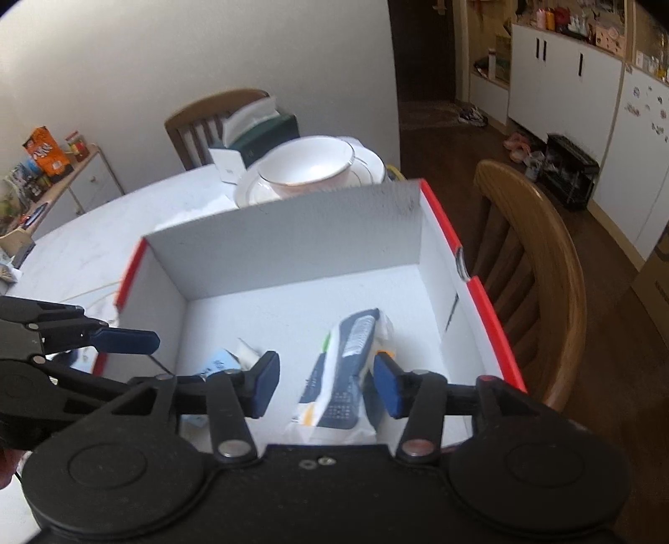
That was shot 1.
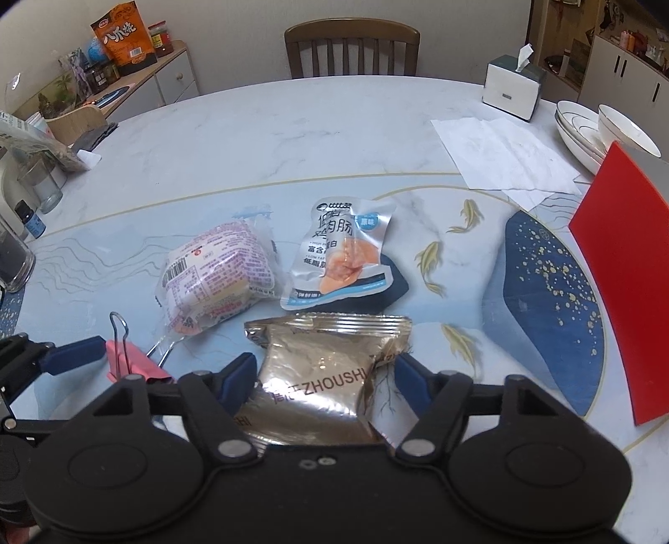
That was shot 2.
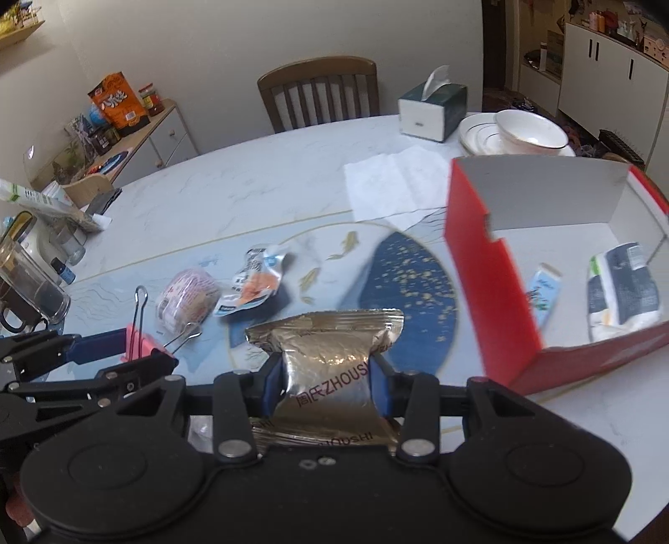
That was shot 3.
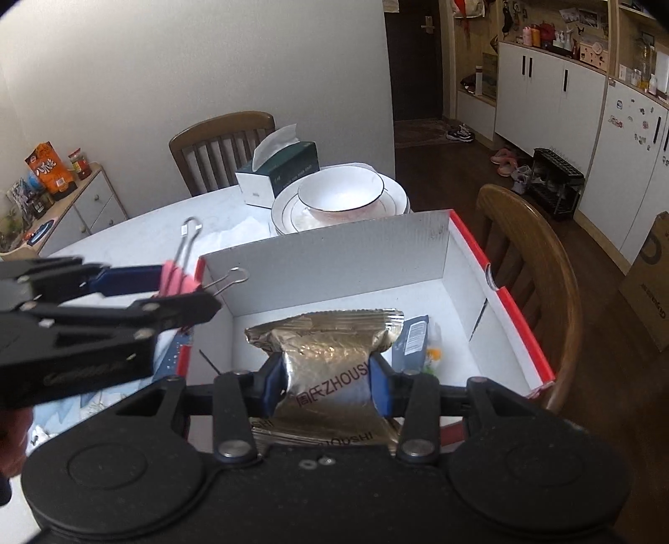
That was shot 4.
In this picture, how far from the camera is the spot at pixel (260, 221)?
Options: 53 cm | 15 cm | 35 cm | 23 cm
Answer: 53 cm
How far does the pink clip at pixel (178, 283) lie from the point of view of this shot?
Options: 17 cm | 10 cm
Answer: 17 cm
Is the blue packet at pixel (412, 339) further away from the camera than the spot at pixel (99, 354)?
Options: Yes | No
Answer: Yes
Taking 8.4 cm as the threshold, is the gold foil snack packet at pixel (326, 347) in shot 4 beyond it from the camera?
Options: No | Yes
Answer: Yes
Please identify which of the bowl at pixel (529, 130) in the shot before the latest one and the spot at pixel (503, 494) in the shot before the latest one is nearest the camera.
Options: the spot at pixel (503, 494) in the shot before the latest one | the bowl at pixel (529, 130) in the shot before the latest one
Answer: the spot at pixel (503, 494) in the shot before the latest one
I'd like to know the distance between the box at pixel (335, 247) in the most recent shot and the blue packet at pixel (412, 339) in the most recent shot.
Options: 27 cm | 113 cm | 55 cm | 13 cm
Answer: 13 cm
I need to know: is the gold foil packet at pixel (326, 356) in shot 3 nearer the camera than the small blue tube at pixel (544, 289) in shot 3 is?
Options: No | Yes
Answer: Yes
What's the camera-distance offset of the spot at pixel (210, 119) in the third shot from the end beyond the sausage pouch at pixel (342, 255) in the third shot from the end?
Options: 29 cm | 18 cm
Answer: 18 cm
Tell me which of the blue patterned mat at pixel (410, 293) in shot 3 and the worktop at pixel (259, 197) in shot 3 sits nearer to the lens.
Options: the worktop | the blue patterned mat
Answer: the blue patterned mat
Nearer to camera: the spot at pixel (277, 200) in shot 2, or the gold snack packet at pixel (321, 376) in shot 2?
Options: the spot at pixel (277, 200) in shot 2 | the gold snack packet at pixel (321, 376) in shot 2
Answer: the gold snack packet at pixel (321, 376) in shot 2
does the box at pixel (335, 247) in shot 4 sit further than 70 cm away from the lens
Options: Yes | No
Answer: No
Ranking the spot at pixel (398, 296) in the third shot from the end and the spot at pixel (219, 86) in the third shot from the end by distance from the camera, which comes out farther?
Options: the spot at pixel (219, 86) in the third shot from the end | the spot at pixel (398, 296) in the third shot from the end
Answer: the spot at pixel (219, 86) in the third shot from the end
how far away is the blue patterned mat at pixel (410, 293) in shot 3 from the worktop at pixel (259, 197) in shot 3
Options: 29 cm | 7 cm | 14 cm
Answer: 29 cm
